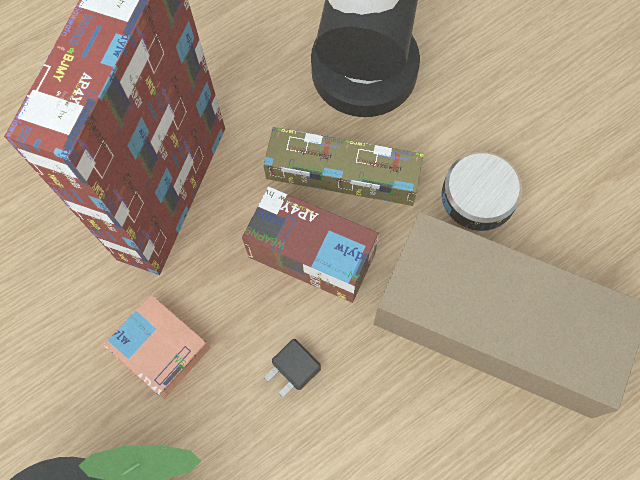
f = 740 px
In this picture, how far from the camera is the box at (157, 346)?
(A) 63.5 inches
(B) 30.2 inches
(B)
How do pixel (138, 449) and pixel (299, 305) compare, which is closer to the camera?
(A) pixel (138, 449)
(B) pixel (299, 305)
(A)
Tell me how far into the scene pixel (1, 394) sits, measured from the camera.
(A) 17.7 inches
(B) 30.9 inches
(B)
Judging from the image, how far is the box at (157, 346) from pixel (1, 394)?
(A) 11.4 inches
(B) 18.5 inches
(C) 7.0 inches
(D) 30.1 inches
(C)
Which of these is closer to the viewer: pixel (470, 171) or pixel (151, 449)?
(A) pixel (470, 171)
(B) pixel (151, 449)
(B)
